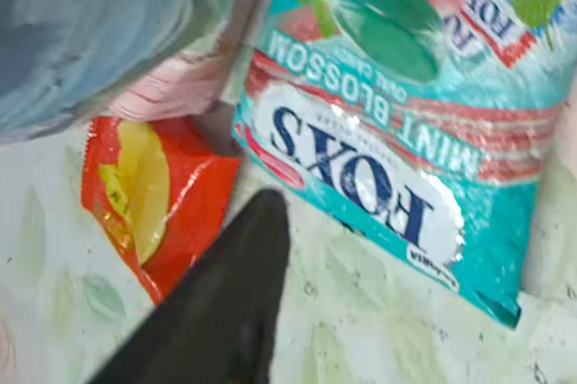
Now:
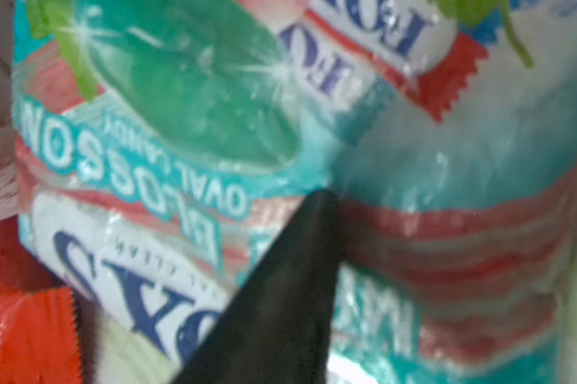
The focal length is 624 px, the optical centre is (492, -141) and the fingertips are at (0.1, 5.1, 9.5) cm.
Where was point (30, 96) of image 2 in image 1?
[283, 31]
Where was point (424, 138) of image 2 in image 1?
[501, 75]
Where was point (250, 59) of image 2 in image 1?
[426, 28]
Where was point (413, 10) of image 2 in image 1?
[508, 18]
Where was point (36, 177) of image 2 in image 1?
[273, 75]
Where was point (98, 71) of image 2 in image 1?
[339, 23]
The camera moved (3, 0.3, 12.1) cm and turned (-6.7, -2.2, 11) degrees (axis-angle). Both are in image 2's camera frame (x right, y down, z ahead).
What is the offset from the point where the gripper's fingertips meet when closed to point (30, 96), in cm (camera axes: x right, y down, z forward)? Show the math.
Match in image 1: (283, 31)
Lens distortion: small
With the camera's turn undone = (283, 31) rotated by (6.7, 2.2, -11) degrees = (343, -14)
Parallax in x = 343 - 30 = 313 px
Pixels from centre = 343 - 492 = -149 px
Depth = (focal length * move right - pixels from centre * move ahead) / parallax = (624 * 3 - (-149) * 12.1) / 313 = (1872 - (-1802.9)) / 313 = 3674.9 / 313 = 11.7 cm
Right of the camera ≈ -8.7 cm
Down from the camera ≈ 4.1 cm
From the fingertips = (right, down, depth) - fingertips = (-8.7, 4.1, 11.7) - (0.1, 5.1, 9.5) = (-8.8, -1.0, 2.2) cm
Between the fingers? no
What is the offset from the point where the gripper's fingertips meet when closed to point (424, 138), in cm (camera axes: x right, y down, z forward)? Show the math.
Match in image 1: (501, 75)
Lens distortion: small, but non-square pixels can throw off triangulation
Depth ≈ 8.6 cm
Right of the camera ≈ -0.9 cm
Down from the camera ≈ 3.6 cm
From the fingertips = (right, down, depth) - fingertips = (-0.9, 3.6, 8.6) - (0.1, 5.1, 9.5) = (-1.0, -1.5, -0.9) cm
Between the fingers? maybe
